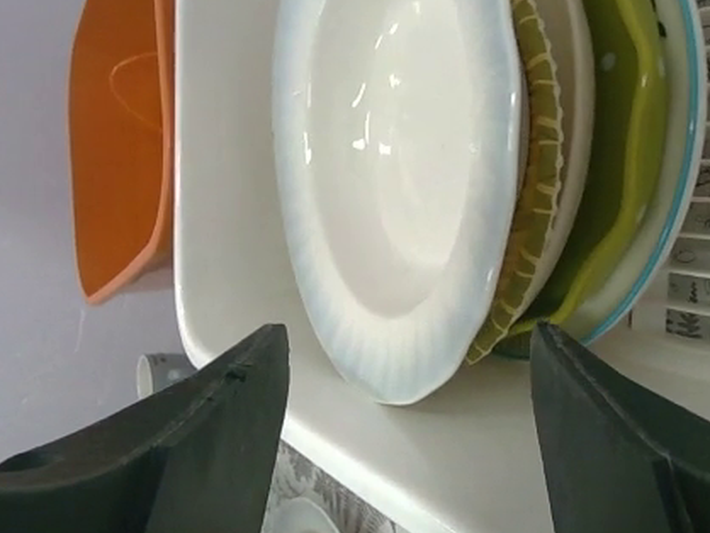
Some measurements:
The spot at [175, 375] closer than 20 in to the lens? no
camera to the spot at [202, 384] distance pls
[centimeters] about 10.6 cm
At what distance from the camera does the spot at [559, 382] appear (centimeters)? about 11.6 cm
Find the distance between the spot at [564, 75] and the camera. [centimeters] about 21.8 cm
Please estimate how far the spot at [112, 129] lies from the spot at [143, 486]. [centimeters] about 72.9 cm
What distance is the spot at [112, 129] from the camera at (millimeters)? about 741 mm
